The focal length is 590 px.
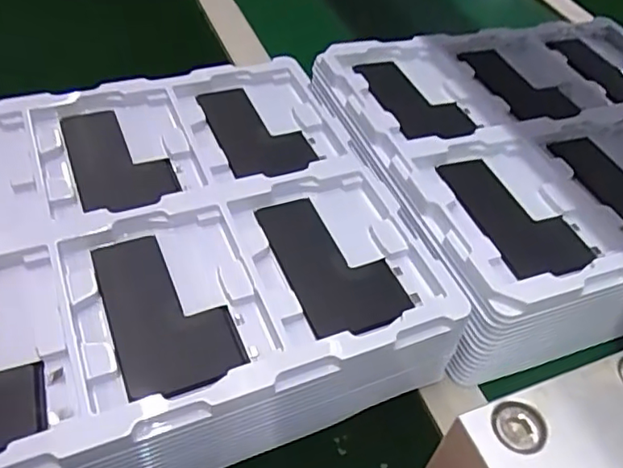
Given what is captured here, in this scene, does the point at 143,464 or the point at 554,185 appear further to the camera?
the point at 554,185

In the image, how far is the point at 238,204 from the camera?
377mm

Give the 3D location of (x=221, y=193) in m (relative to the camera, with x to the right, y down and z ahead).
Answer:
(-0.058, -0.026, 0.377)

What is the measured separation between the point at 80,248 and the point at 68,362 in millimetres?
78

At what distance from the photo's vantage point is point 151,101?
44.9cm

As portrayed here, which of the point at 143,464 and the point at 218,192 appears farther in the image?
the point at 218,192

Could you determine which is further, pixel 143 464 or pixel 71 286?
pixel 71 286

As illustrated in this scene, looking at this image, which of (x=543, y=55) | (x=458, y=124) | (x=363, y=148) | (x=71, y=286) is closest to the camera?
(x=71, y=286)

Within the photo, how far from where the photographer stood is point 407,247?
36.1 centimetres

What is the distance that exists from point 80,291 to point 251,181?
125 mm

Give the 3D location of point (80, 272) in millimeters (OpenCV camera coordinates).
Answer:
(-131, 22, 336)

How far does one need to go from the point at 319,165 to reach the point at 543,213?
152 millimetres

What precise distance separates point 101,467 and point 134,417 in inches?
1.26

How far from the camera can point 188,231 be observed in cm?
36.9

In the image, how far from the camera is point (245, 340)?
1.037 feet

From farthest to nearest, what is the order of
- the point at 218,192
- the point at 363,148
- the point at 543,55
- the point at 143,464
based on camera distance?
the point at 543,55 > the point at 363,148 > the point at 218,192 > the point at 143,464

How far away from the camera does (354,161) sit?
40.5cm

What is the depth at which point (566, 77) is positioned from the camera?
1.659 feet

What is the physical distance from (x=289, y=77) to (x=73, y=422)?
31.4 centimetres

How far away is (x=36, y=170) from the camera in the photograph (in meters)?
0.391

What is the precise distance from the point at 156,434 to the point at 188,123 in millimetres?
227

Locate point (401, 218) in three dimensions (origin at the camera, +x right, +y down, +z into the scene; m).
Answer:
(0.058, -0.010, 0.375)

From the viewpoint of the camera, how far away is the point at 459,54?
0.518 m
